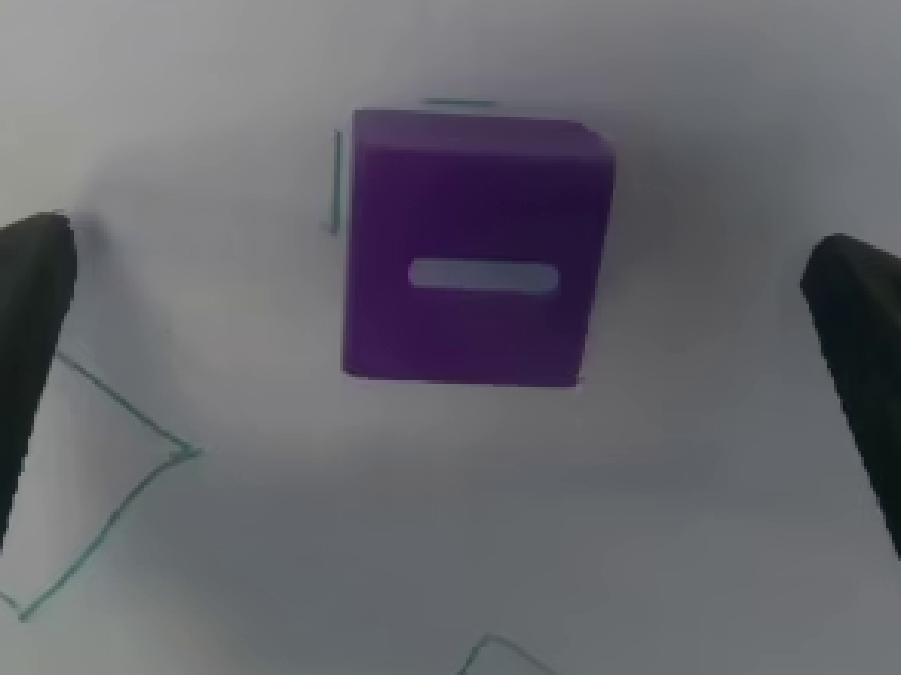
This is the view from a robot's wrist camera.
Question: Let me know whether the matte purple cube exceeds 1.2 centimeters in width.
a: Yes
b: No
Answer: a

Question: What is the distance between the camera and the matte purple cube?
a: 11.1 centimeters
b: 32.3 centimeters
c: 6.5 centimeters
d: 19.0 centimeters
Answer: a

